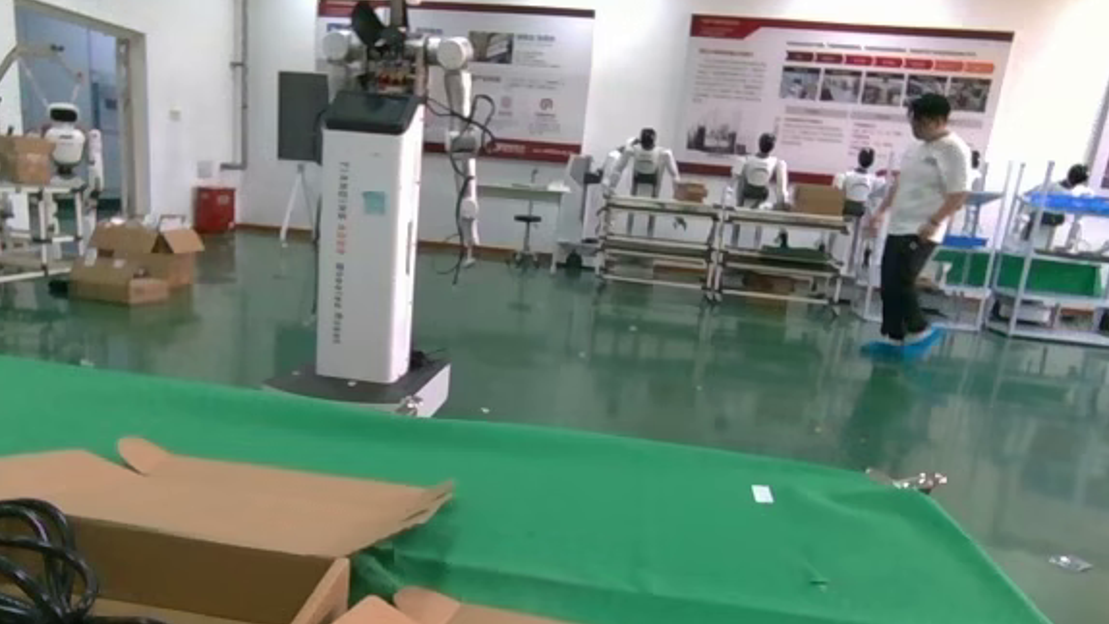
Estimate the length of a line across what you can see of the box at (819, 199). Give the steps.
Real size ≈ 39.2 cm
Edge pixels: (794, 197), (844, 202)
Apparent size = √((844 - 794)² + (202 - 197)²) = 50 px
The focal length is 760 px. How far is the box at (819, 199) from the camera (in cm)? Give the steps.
Distance from the camera = focal length × real size / apparent size = 760 × 39.2 / 50 = 595.8 cm
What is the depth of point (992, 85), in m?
6.151
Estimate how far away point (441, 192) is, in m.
6.198
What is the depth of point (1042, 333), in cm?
561.5
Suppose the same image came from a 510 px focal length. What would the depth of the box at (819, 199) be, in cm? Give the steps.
Distance from the camera = focal length × real size / apparent size = 510 × 39.2 / 50 = 399.8 cm
